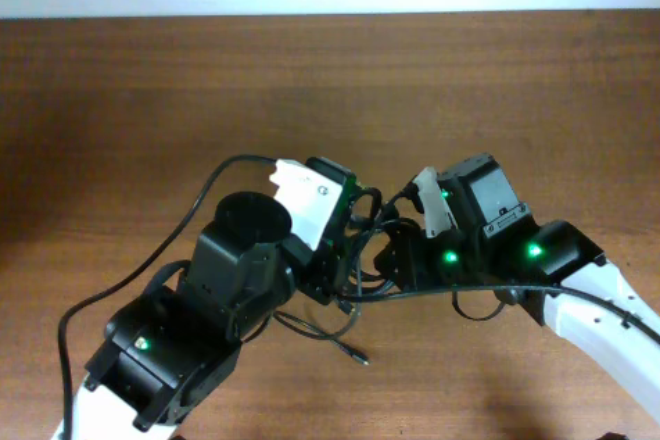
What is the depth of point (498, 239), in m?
0.587
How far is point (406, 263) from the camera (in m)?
0.694
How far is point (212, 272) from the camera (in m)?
0.445
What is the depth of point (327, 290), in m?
0.574
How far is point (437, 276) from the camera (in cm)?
68.5
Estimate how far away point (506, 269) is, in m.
0.554
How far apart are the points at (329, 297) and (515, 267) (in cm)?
16.7
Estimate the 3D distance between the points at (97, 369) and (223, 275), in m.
0.108
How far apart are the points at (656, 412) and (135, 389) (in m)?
0.378
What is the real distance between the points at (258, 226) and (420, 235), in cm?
27.1
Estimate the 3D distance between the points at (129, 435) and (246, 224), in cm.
16.0
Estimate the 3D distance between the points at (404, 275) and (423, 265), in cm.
2.9
